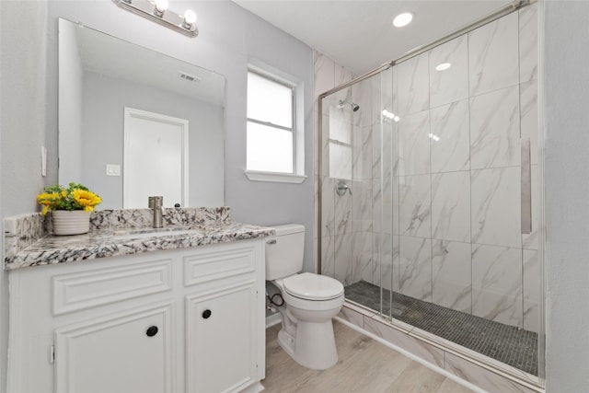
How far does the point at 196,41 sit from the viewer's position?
1.61 metres

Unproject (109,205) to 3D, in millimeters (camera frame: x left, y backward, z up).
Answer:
(992, -1307, -50)

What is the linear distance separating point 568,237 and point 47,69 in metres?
1.89

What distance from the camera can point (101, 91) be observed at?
51.7 inches

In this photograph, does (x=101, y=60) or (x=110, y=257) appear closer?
(x=110, y=257)

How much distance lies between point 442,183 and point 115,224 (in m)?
2.43

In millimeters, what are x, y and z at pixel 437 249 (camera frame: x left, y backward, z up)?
(-1279, -2172, -477)

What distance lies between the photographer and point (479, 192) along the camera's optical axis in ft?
6.45

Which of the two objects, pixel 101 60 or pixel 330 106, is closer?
pixel 101 60

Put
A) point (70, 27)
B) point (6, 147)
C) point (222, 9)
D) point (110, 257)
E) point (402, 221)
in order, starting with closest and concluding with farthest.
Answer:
point (6, 147), point (110, 257), point (70, 27), point (222, 9), point (402, 221)

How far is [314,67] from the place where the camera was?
7.66ft

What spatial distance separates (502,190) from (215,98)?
7.35 ft

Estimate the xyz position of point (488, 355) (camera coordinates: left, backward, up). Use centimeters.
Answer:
(-115, -144, -94)

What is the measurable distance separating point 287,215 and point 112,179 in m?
1.24

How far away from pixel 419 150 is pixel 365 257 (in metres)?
1.12

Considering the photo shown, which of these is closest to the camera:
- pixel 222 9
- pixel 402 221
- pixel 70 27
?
pixel 70 27

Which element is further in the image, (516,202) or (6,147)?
(516,202)

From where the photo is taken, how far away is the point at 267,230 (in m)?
1.28

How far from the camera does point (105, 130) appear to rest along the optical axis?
1312mm

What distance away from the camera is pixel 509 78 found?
1821mm

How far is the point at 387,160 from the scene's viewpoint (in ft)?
7.09

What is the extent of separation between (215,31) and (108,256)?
1.60 metres

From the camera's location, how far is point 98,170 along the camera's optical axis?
1290mm
